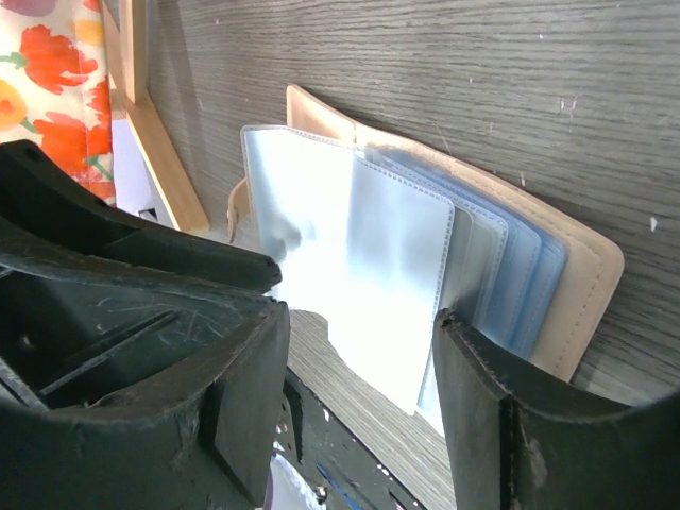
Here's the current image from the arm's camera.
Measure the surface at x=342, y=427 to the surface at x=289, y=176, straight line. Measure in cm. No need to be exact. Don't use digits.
sixteen centimetres
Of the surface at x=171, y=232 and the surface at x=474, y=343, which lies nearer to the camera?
the surface at x=474, y=343
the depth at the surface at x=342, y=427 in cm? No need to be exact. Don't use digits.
twenty-seven centimetres
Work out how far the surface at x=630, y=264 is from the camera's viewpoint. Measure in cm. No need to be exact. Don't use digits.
ten centimetres
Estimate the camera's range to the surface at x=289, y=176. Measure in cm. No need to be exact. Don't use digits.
eighteen centimetres
